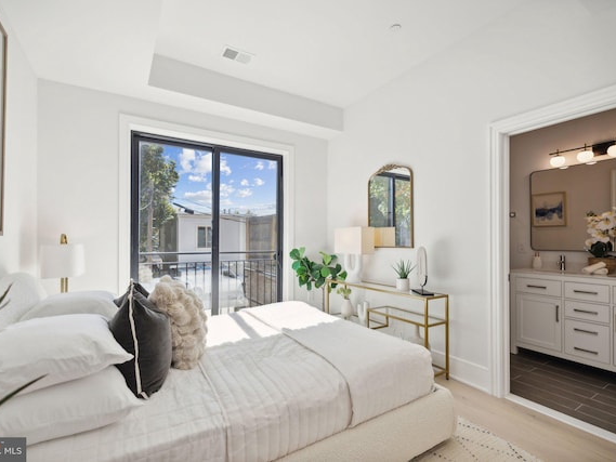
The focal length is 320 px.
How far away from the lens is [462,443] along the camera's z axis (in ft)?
6.27

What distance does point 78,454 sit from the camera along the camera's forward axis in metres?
0.96

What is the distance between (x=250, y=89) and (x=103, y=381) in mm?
3044

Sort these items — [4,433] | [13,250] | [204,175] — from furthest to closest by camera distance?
[204,175], [13,250], [4,433]

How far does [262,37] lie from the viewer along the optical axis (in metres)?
2.66

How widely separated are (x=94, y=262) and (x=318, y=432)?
2.48 metres

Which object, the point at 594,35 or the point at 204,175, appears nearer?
the point at 594,35

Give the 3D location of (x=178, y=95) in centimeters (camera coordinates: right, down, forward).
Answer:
(-123, -127, 298)

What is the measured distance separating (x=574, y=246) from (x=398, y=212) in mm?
1798

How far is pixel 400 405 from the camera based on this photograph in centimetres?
169

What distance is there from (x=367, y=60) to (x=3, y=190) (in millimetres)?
2954

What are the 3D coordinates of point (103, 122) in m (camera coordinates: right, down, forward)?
(-1.86, -0.98, 2.85)

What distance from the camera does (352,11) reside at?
239 cm

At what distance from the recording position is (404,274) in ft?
9.83

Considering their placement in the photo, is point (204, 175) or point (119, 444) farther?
point (204, 175)

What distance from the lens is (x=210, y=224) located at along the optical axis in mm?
3602

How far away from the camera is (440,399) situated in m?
1.82

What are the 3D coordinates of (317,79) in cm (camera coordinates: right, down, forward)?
(10, -159, 338)

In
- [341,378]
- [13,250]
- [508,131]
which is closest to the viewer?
[341,378]

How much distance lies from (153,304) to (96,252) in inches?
66.5

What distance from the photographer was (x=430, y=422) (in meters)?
1.75

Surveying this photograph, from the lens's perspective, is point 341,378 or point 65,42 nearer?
point 341,378

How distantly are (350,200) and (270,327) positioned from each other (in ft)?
7.10
